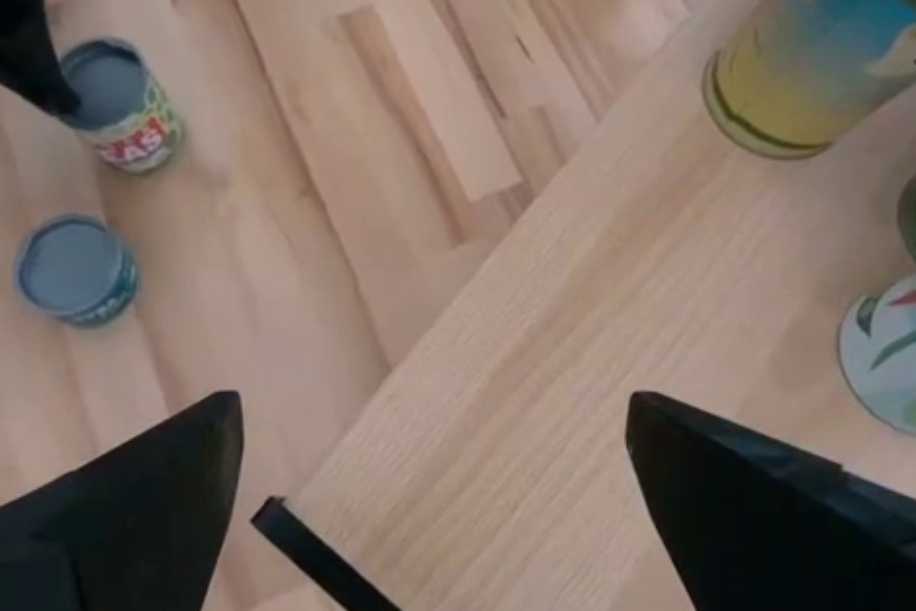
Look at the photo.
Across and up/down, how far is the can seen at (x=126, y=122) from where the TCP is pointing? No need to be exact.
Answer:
168mm to the left, 25mm up.
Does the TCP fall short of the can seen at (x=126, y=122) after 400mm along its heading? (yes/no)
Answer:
No.
